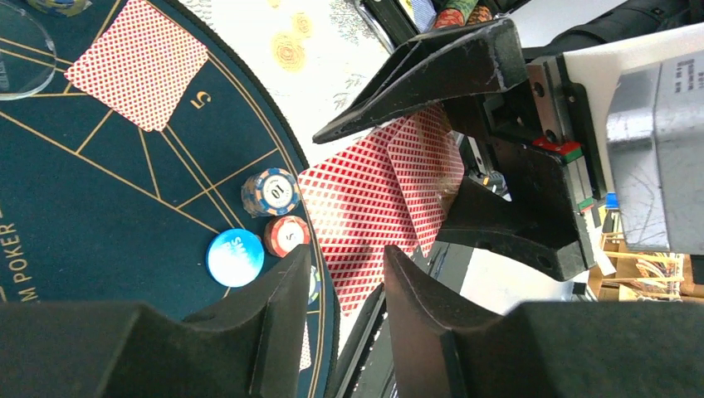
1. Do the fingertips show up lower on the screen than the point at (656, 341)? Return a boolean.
False.
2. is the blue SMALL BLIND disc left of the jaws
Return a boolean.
true
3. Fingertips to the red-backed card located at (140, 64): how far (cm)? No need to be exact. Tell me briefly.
The separation between the fingertips and the red-backed card located at (140, 64) measures 24 cm.
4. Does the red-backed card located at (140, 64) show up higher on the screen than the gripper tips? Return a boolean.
True.
